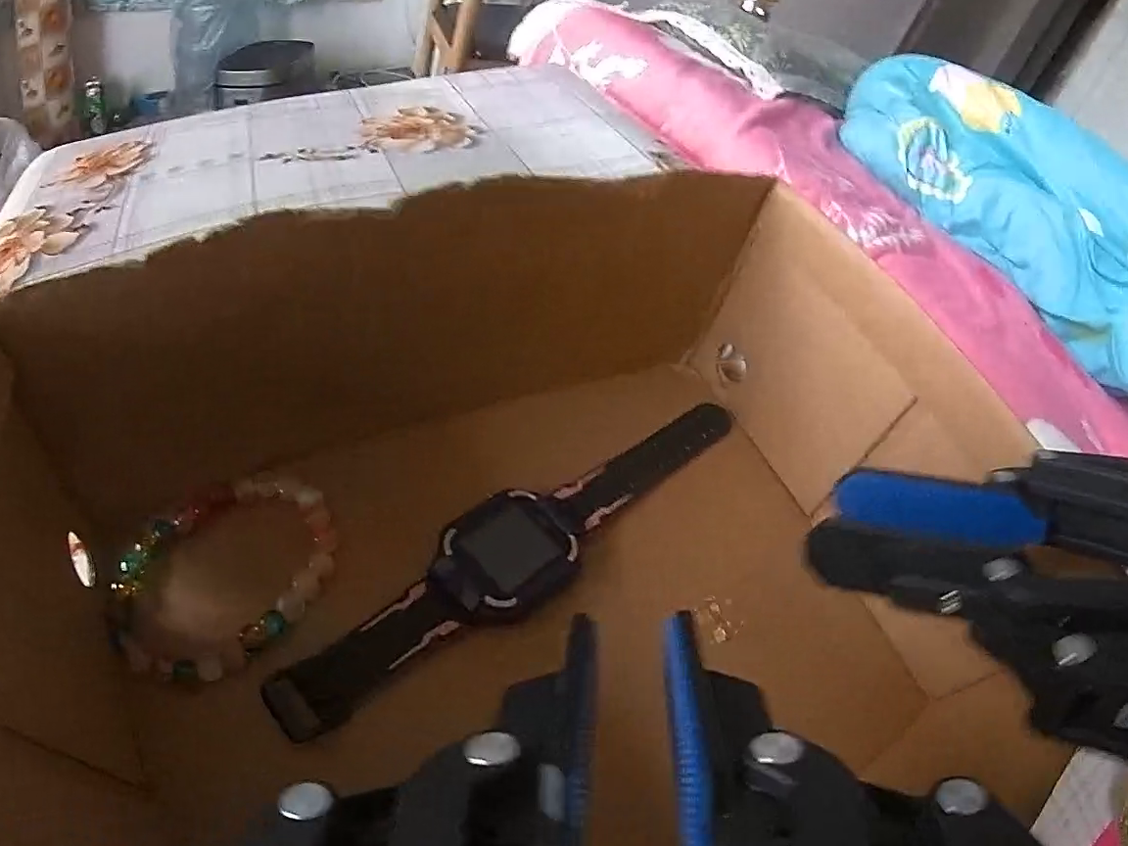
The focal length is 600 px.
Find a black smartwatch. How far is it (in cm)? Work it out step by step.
Pixel: (505, 557)
Edge pixels: (466, 511), (531, 614)
Apparent size = √((531 − 466)² + (614 − 511)²) = 122 px
Physical size ≈ 4.3 cm
Depth = focal length × physical size ÷ apparent size = 600 × 4.3 ÷ 122 = 21.1 cm
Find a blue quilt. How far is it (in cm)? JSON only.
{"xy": [1014, 195], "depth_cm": 49.2}
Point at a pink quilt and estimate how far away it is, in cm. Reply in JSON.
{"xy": [721, 117], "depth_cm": 48.1}
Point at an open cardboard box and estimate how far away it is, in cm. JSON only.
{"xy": [329, 303], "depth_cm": 16.4}
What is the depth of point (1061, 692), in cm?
7.9
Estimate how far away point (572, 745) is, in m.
0.083
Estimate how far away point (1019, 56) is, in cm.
204.8
